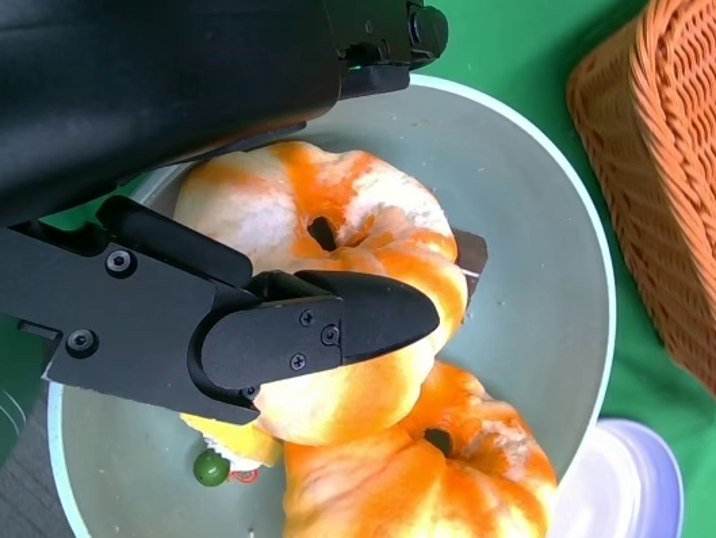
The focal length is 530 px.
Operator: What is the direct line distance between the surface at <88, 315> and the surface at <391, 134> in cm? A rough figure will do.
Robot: 16
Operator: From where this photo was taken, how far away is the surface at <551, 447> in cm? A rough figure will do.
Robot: 23
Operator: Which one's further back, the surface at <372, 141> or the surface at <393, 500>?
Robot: surface at <372, 141>
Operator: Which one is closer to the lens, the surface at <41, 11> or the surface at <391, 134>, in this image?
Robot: surface at <41, 11>
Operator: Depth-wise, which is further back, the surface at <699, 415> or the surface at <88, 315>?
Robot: surface at <699, 415>
